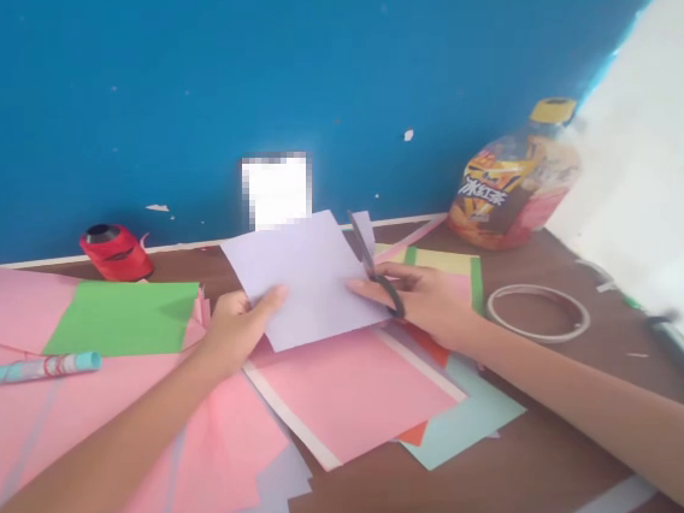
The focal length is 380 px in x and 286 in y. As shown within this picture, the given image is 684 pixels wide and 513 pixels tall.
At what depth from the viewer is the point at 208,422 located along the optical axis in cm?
30.7

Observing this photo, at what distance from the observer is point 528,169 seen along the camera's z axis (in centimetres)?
42.5

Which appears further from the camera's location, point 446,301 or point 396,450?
point 446,301

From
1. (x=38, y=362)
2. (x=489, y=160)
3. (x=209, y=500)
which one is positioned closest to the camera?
(x=209, y=500)

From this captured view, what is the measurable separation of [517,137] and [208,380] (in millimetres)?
472

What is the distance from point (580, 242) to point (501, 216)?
119mm

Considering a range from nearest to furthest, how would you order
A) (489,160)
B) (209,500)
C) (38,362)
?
(209,500), (38,362), (489,160)

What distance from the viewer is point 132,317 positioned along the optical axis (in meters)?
0.39

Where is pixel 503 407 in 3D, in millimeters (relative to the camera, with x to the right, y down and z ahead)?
(136, 173, 343)

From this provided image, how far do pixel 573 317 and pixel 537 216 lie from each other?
14.8 centimetres

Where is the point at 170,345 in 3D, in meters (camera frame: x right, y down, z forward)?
(-0.184, 0.126, 0.370)

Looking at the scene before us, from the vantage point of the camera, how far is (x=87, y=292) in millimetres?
414

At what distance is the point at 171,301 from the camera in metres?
0.42

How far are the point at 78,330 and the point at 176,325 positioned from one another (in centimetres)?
11.3

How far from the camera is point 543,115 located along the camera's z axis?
41.4 cm

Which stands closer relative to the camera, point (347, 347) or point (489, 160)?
point (347, 347)

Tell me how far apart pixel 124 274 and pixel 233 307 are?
19.3cm

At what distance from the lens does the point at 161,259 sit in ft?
1.60

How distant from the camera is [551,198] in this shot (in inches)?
18.09

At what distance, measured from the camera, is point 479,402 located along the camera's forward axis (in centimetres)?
34.5

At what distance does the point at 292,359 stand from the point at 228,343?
0.07m

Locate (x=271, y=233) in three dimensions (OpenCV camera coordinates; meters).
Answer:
(-0.070, -0.030, 0.370)
